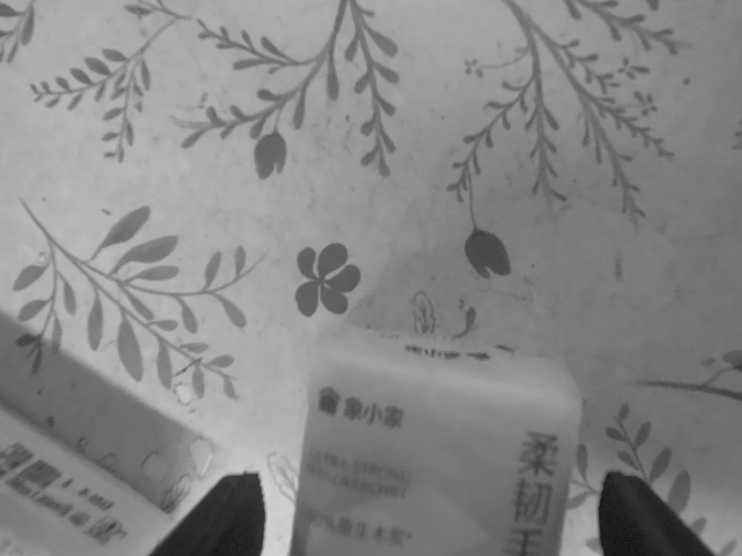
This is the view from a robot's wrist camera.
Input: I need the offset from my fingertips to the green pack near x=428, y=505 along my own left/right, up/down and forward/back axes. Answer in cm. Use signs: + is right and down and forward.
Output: -0.1, -0.3, -0.1
